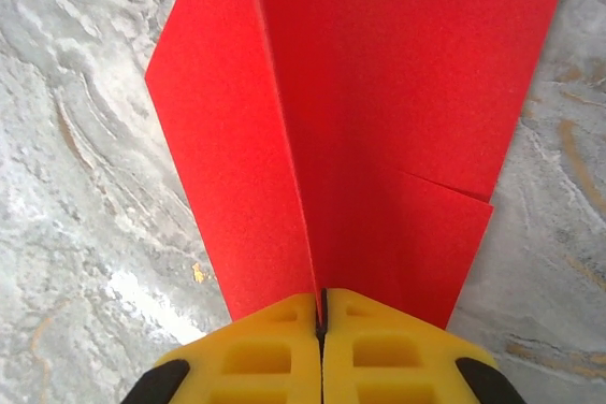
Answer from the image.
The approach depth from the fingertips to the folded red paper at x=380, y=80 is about 2.8 cm.
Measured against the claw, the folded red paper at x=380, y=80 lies right.
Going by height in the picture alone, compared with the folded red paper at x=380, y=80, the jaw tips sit lower.
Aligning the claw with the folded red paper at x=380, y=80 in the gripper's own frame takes 1.4 cm to the right and 4.6 cm up.
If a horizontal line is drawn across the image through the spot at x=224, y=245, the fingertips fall below it.
